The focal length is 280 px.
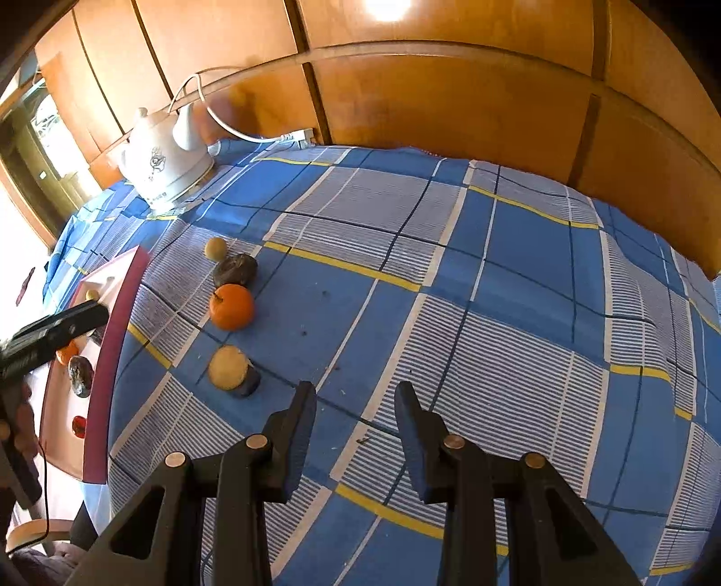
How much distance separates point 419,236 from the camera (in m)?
0.239

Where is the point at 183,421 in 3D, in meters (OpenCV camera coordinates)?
(-0.139, 0.087, 0.182)

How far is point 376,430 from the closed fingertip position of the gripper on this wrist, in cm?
5.3

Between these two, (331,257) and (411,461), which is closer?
(411,461)

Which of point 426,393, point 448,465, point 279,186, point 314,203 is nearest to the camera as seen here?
point 448,465

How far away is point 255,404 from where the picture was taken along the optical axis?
186mm

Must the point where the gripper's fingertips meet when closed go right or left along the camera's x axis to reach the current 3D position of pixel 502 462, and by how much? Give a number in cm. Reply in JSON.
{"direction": "right", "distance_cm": 4.4}

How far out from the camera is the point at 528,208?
0.242 m

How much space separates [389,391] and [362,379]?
0.021m

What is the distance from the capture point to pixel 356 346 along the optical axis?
0.199 metres

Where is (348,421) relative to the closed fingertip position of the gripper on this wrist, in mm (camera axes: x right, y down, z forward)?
(-5, 33, 42)

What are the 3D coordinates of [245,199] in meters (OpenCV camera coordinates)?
(-0.143, -0.151, 0.322)

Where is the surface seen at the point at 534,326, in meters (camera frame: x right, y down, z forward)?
(0.137, 0.009, 0.180)

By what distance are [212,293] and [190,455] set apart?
0.154 meters

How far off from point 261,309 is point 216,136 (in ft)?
1.631

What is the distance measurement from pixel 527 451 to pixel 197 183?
54.7 cm

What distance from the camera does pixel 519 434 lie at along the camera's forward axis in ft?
0.474

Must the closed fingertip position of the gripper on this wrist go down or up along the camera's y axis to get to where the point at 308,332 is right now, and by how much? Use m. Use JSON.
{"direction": "up", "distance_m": 0.023}

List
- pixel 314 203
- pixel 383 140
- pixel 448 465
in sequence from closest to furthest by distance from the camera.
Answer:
pixel 448 465, pixel 314 203, pixel 383 140

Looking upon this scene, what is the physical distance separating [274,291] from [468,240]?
180mm

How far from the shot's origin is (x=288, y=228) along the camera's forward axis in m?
0.276

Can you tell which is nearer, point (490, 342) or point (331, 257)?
point (490, 342)

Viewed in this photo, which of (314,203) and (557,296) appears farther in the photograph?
(314,203)

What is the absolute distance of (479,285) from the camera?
8.05 inches

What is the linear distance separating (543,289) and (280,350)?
0.221 metres

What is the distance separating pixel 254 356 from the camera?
20.7 centimetres

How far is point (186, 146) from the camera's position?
1.048 feet
